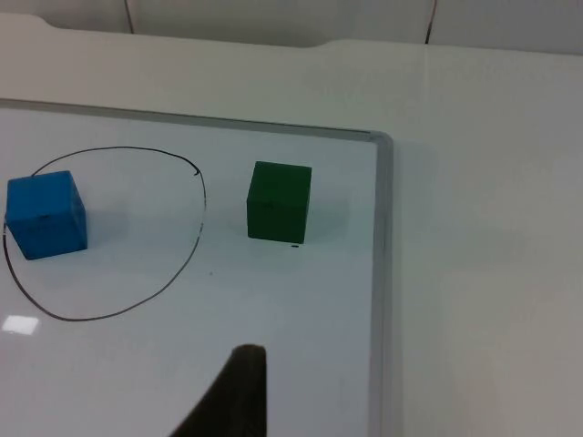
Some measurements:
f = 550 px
- the green cube at (278, 201) width estimate: 5.0cm
- the green cube at (278, 201) z-depth: 44.6cm
- camera depth of the blue cube at (46, 214): 43.2cm
